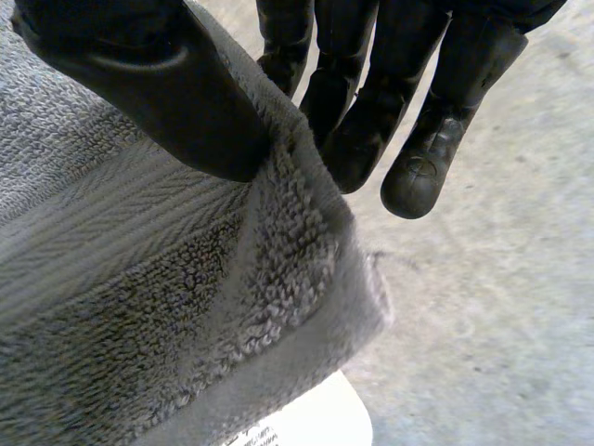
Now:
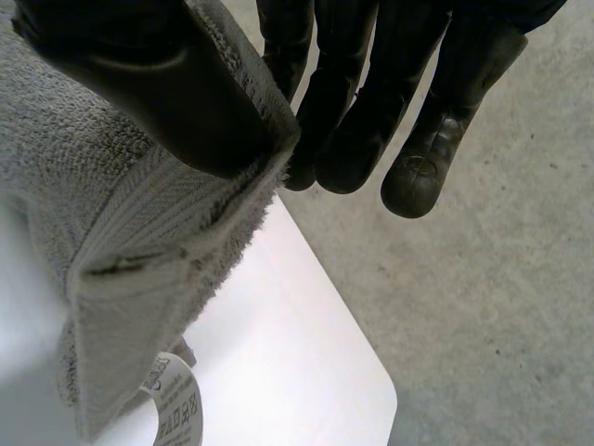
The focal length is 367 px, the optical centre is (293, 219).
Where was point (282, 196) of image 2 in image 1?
hidden
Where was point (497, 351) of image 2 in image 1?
[476, 368]
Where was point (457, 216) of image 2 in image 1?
[422, 220]
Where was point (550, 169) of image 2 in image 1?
[519, 163]
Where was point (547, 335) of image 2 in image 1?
[528, 347]
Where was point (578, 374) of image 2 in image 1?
[565, 389]
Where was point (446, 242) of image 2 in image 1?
[413, 250]
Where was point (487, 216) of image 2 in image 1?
[455, 218]
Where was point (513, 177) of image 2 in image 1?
[479, 173]
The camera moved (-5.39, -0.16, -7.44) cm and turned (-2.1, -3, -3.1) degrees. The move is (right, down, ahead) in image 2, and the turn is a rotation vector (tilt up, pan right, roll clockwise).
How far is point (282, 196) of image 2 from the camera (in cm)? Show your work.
Match in image 1: hidden, so can't triangulate
Estimated depth ≈ 79.3 cm
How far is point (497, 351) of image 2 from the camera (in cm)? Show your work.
Match in image 1: (476, 368)
Lens distortion: small
With the camera's turn undone = (476, 368) rotated by (2.1, 3, 3.1) degrees = (490, 367)
Parallax in y = 367 − 351 = 16 px
Pixels from centre = 367 − 219 = 148 px
Depth = (focal length × move down − pixels from centre × move ahead) ÷ parallax = (367 × (-0.16) − 148 × (-7.44)) ÷ 16 = (-58.72 − (-1101.12)) ÷ 16 = 1042.4 ÷ 16 = 65.2 cm
